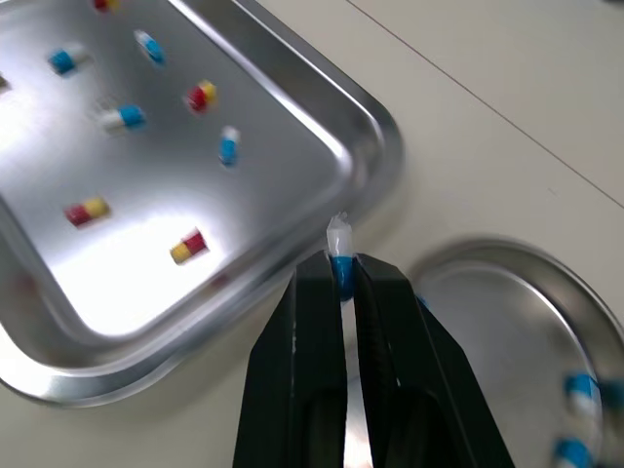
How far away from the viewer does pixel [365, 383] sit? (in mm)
79 millimeters
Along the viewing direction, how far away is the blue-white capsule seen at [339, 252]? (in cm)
10.0 centimeters
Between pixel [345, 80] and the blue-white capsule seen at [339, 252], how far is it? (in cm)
16.3 centimeters
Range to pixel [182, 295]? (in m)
0.183 meters
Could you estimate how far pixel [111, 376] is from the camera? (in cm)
14.3 centimeters
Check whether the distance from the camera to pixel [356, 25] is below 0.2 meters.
No
